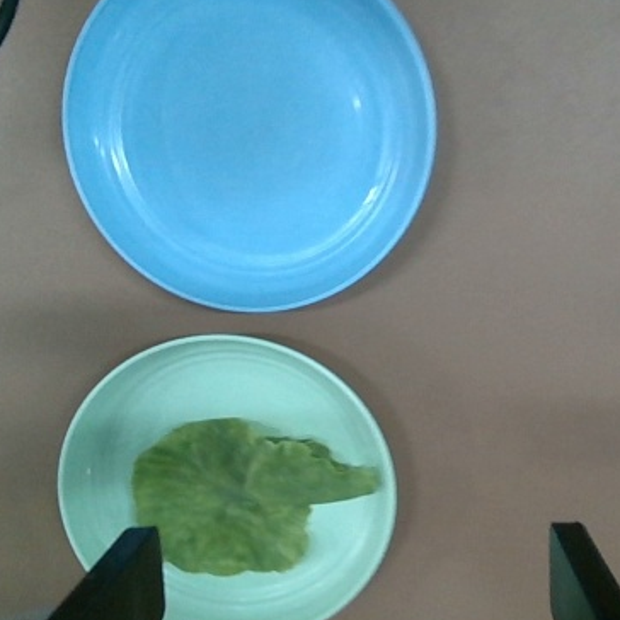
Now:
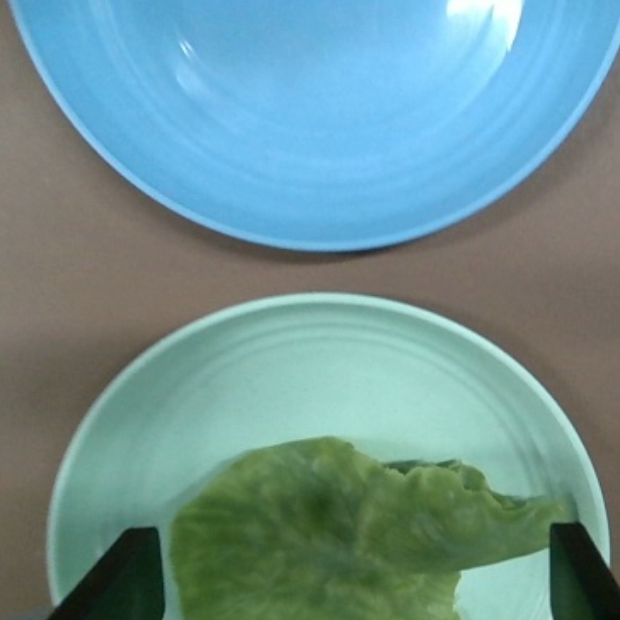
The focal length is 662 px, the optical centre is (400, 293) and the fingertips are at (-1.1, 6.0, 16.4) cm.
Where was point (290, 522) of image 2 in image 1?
[207, 467]
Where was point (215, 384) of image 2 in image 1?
[168, 379]
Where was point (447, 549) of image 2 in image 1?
[299, 492]
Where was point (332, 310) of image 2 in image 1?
[241, 344]
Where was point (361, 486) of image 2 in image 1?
[251, 449]
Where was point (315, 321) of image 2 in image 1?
[231, 348]
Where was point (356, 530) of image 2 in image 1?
[246, 475]
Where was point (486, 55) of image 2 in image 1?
[350, 205]
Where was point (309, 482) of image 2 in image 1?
[220, 444]
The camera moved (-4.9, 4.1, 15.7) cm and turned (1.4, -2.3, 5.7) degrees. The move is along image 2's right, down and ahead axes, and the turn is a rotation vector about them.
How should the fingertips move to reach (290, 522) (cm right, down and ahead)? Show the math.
In image 1: (207, 467)
Lens distortion: small
Corrected for the turn = (207, 467) rotated by (-1.4, 2.3, -5.7) degrees = (253, 499)
Disparity in x = 253 − 290 = -37 px
Pixels from centre = 253 − 400 = -147 px
Depth = (focal length × move right − pixels from centre × move ahead) / disparity = (662 × (-4.9) − (-147) × 15.7) / (-37) = (-3243.8 − (-2307.9)) / (-37) = -935.9 / (-37) = 25.3 cm
Right of the camera = (x − centre x) × depth / focal length = (290 − 400) × 25.3 / 662 = -4.2 cm
Down from the camera = (y − centre y) × depth / focal length = (522 − 293) × 25.3 / 662 = 8.8 cm
From the fingertips = (right, down, depth) − fingertips = (-4.2, 8.8, 25.3) − (-1.1, 6.0, 16.4) = (-3.1, 2.8, 8.9) cm
Is that point where the fingertips would close? no
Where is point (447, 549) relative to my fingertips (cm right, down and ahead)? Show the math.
In image 1: (299, 492)
Lens distortion: small
Corrected for the turn = (299, 492) rotated by (-1.4, 2.3, -5.7) degrees = (346, 517)
Disparity in x = 346 − 447 = -101 px
Pixels from centre = 346 − 400 = -54 px
Depth = (focal length × move right − pixels from centre × move ahead) / disparity = (662 × (-4.9) − (-54) × 15.7) / (-101) = (-3243.8 − (-847.8)) / (-101) = -2396 / (-101) = 23.7 cm
Right of the camera = (x − centre x) × depth / focal length = (447 − 400) × 23.7 / 662 = 1.7 cm
Down from the camera = (y − centre y) × depth / focal length = (549 − 293) × 23.7 / 662 = 9.2 cm
From the fingertips = (right, down, depth) − fingertips = (1.7, 9.2, 23.7) − (-1.1, 6.0, 16.4) = (2.8, 3.2, 7.3) cm
Is that point where the fingertips would close? no
